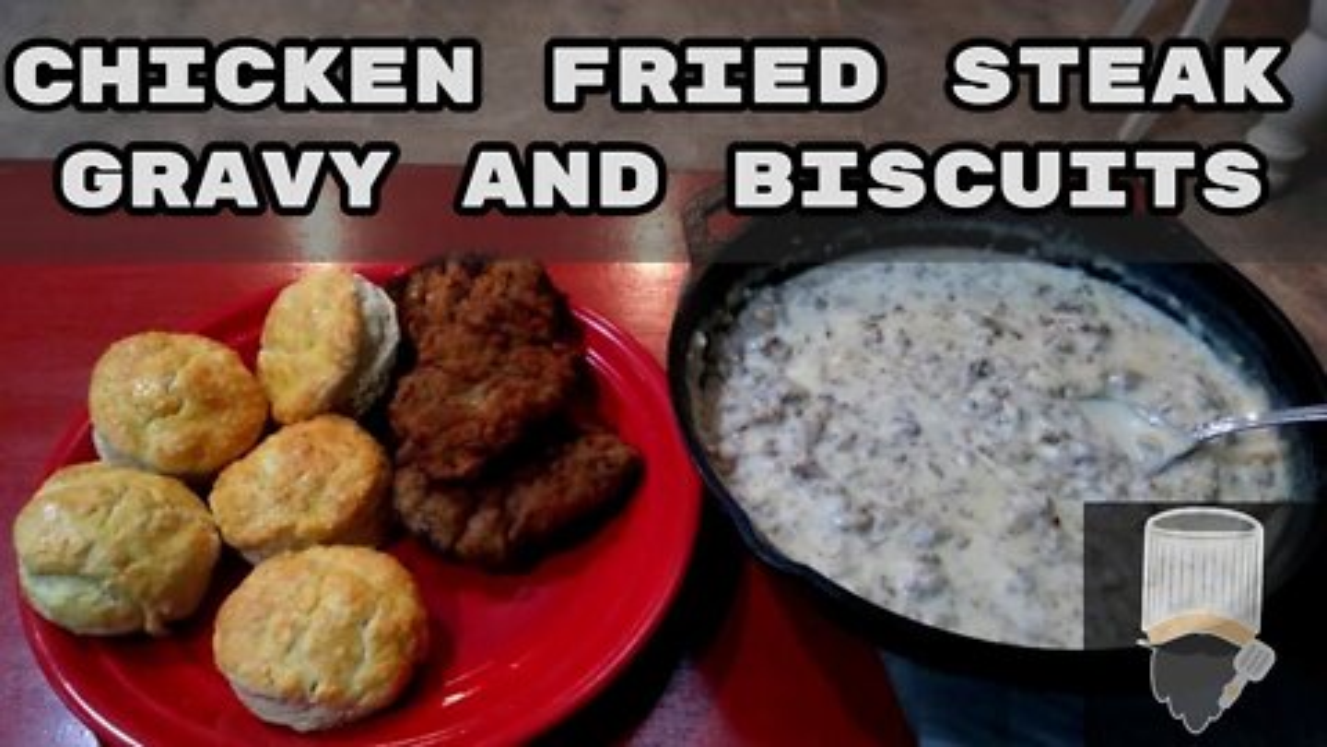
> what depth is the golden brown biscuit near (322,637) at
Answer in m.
0.767 m
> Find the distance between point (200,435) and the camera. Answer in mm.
833 mm
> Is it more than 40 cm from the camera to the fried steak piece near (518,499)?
yes
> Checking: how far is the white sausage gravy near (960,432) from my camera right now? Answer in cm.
84.8 cm
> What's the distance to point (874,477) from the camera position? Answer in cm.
82.9 cm
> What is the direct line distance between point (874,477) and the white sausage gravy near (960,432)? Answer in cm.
4.5 cm
